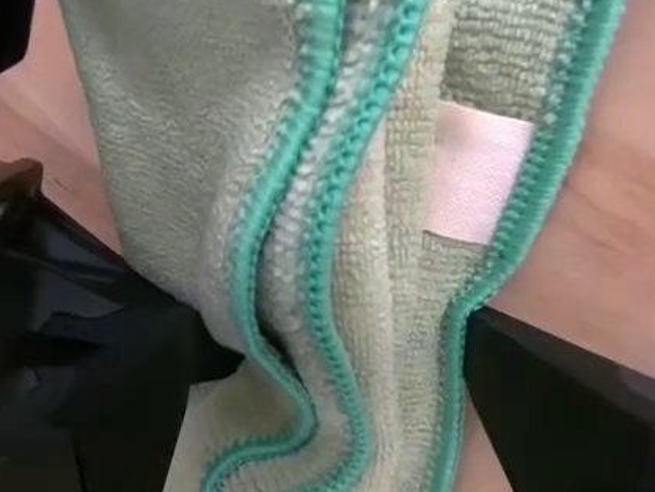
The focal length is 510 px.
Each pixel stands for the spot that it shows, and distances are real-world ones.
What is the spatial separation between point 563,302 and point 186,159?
7.7 centimetres

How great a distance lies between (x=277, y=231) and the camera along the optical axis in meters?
0.093

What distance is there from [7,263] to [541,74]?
11.6 centimetres

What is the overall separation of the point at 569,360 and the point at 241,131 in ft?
0.214

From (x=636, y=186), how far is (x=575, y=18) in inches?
1.16

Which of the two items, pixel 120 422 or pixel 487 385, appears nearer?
pixel 120 422

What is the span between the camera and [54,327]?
4.74 inches

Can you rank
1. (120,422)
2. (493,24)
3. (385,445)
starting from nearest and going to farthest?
(120,422), (493,24), (385,445)

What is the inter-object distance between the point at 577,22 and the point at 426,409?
8.0cm

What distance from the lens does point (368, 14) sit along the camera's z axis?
84 mm

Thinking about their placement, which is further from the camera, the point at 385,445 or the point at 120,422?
the point at 385,445

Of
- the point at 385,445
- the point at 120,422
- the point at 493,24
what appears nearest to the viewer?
the point at 120,422

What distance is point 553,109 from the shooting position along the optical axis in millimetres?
91

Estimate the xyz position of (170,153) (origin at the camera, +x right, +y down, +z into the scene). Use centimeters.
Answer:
(-3.2, -1.9, 10.2)

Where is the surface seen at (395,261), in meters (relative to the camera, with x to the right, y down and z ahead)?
(0.013, 0.003, 0.102)

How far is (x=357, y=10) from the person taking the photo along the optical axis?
84 mm

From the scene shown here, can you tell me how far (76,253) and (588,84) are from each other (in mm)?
113

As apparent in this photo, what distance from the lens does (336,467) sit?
0.386ft

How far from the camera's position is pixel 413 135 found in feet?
0.305

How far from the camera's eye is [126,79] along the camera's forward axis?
101 mm

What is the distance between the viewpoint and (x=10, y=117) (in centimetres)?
19.8

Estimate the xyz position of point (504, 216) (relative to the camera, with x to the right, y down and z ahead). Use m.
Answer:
(0.033, -0.006, 0.100)
